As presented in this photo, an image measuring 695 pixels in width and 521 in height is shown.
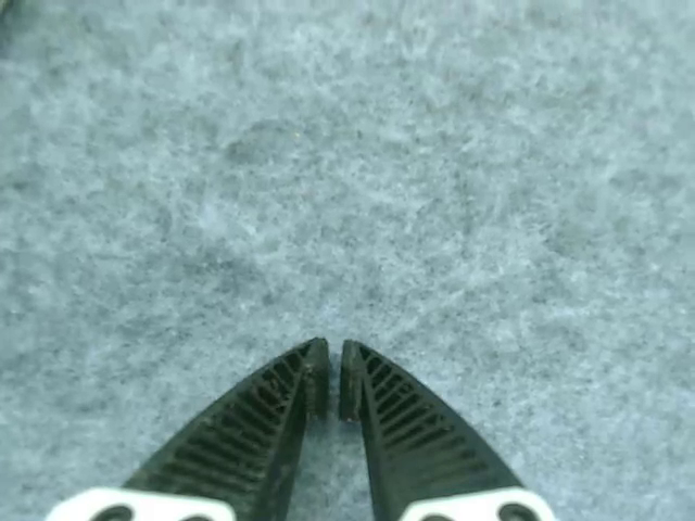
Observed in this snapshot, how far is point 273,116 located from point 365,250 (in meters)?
0.039

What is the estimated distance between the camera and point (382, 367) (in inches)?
4.25

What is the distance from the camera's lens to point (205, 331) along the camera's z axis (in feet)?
0.384

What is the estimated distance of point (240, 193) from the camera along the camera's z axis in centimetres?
11.7

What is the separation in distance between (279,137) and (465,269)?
0.056 metres

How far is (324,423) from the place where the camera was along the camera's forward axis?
0.117 metres

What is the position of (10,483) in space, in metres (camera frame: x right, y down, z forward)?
(-0.081, 0.052, 0.113)

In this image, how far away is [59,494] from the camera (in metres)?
0.114

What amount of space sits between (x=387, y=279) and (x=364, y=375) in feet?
0.085

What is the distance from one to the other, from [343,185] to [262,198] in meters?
0.020

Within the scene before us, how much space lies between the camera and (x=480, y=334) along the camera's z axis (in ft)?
0.403

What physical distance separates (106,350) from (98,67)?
0.218 ft

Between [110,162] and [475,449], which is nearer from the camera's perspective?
[475,449]

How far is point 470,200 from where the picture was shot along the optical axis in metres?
0.122

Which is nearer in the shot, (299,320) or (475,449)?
(475,449)

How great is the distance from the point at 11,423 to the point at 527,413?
0.123 metres

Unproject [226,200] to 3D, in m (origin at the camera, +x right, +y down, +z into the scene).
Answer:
(-0.032, -0.015, 0.117)

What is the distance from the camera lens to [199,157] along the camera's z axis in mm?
116

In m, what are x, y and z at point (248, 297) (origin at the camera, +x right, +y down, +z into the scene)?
(-0.027, 0.009, 0.118)

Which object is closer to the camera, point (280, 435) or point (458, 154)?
point (280, 435)

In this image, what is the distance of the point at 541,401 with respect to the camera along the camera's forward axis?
0.406 feet
